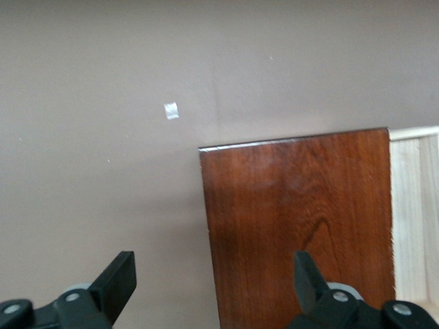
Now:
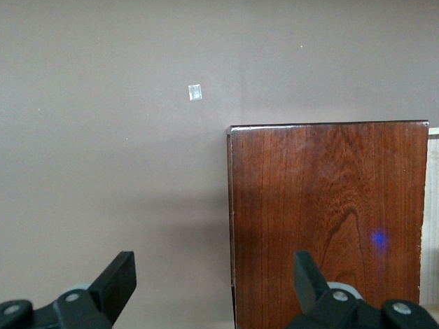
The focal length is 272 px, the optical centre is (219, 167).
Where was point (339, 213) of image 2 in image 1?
[311, 223]
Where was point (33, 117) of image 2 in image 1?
[15, 147]
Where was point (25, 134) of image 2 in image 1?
[8, 164]
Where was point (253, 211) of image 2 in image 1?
[228, 228]
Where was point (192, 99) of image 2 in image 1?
[169, 117]
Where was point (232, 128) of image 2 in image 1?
[200, 150]
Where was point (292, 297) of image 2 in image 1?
[273, 307]
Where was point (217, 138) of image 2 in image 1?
[196, 153]
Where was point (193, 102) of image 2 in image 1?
[170, 120]
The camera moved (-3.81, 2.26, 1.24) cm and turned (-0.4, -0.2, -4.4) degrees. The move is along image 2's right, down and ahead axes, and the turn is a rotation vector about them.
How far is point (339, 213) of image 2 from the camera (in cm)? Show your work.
Same point in image 1: (311, 223)
Lens distortion: small
Corrected for the turn = (311, 223) rotated by (0.4, 0.2, 4.4) degrees = (307, 228)
Shift in x = 307 − 339 = -32 px
Pixels from centre = 307 − 219 = 88 px
Depth = (focal length × move right − pixels from centre × move ahead) ÷ shift = (272 × (-3.81) − 88 × 1.24) ÷ (-32) = (-1036.32 − 109.12) ÷ (-32) = -1145.44 ÷ (-32) = 35.8 cm
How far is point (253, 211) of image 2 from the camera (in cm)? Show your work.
Same point in image 1: (228, 228)
Lens distortion: small
Corrected for the turn = (228, 228) rotated by (0.4, 0.2, 4.4) degrees = (224, 227)
Shift in x = 224 − 253 = -29 px
Pixels from centre = 224 − 219 = 5 px
Depth = (focal length × move right − pixels from centre × move ahead) ÷ shift = (272 × (-3.81) − 5 × 1.24) ÷ (-29) = (-1036.32 − 6.2) ÷ (-29) = -1042.52 ÷ (-29) = 35.9 cm
